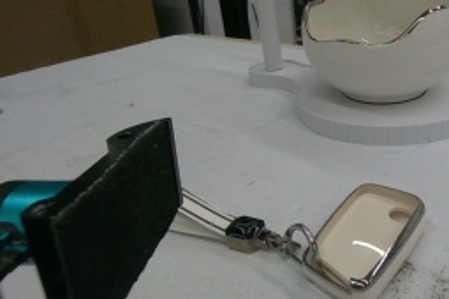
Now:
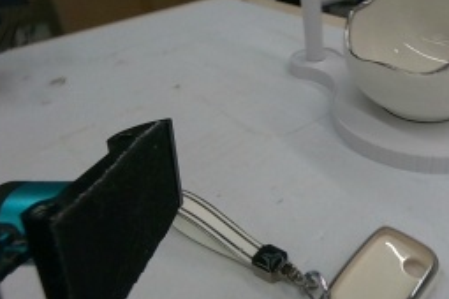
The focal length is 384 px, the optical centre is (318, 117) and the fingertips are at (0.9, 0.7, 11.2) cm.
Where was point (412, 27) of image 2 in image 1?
[365, 21]
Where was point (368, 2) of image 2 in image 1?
out of view
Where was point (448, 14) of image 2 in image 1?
[397, 6]
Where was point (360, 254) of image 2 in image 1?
[342, 209]
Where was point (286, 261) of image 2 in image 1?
[263, 228]
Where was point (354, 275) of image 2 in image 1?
[339, 228]
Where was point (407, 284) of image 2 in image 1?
[395, 229]
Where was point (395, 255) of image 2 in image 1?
[379, 207]
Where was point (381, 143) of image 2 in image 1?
[350, 122]
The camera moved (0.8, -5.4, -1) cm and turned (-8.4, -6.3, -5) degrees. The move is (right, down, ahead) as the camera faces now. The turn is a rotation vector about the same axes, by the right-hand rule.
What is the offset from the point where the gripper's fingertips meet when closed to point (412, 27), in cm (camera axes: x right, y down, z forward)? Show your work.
In image 1: (365, 21)
Lens distortion: small
Without the rotation = (365, 21) rotated by (8.4, 6.3, 5) degrees = (424, -38)
Shift in y = -38 − 27 = -65 px
Pixels from centre = -38 − 117 = -155 px
Depth = (focal length × move down − pixels from centre × move ahead) ÷ shift = (384 × (-5.4) − (-155) × (-1)) ÷ (-65) = (-2073.6 − 155) ÷ (-65) = -2228.6 ÷ (-65) = 34.3 cm
Right of the camera ≈ 8.5 cm
Down from the camera ≈ -8.1 cm
Offset = (right, down, depth) − fingertips = (8.5, -8.1, 34.3) − (0.9, 0.7, 11.2) = (7.6, -8.8, 23.1) cm
Between the fingers? no
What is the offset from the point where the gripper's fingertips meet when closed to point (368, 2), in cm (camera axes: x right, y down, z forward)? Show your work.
In image 1: out of view, so can't triangulate
Depth ≈ 33.6 cm
Right of the camera = (x − centre x) × depth ÷ focal length = (368 − 318) × 33.6 ÷ 384 = 4.4 cm
Down from the camera = (y − centre y) × depth ÷ focal length = (2 − 117) × 33.6 ÷ 384 = -10.1 cm
Offset = (right, down, depth) − fingertips = (4.4, -10.1, 33.6) − (0.9, 0.7, 11.2) = (3.5, -10.8, 22.4) cm
Between the fingers? no
